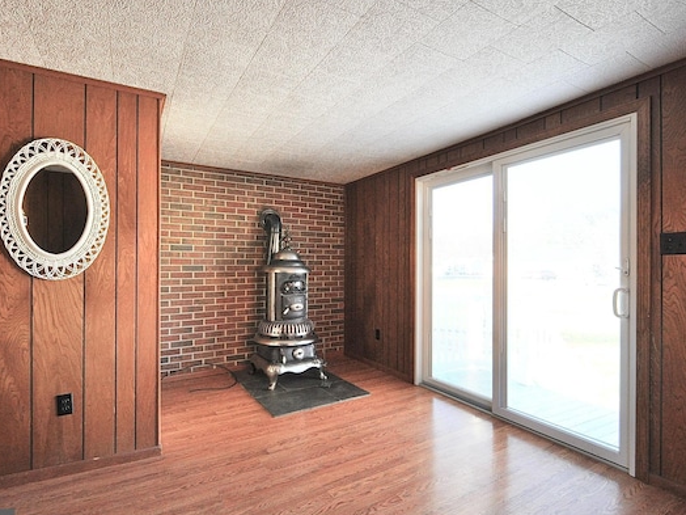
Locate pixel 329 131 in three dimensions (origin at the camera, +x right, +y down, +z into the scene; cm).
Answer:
(-11, -97, 302)

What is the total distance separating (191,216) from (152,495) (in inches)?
105

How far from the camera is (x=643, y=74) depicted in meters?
2.10

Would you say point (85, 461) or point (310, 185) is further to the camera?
point (310, 185)

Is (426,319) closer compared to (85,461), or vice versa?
(85,461)

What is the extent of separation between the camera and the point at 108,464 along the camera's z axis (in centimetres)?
224

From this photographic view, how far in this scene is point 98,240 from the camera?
221 cm

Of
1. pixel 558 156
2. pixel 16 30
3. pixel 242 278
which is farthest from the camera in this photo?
pixel 242 278

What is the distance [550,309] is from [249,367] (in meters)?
3.01

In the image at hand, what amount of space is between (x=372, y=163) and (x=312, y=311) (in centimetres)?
188

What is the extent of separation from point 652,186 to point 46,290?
3320 mm

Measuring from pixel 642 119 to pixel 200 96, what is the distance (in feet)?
8.28

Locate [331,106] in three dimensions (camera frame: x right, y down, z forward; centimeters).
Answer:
(-7, -98, 255)

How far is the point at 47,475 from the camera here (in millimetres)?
2089

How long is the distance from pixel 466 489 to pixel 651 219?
5.70 feet

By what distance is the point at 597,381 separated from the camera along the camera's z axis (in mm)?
2450

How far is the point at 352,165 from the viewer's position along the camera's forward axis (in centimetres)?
403

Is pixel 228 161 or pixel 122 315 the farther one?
pixel 228 161

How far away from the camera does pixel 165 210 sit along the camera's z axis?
3.87 meters

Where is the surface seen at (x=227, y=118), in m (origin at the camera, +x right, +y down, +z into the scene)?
(-0.82, -0.98, 2.75)

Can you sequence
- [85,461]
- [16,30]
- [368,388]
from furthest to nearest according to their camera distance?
[368,388]
[85,461]
[16,30]

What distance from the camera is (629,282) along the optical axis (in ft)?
7.25

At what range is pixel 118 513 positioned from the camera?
1.82 m
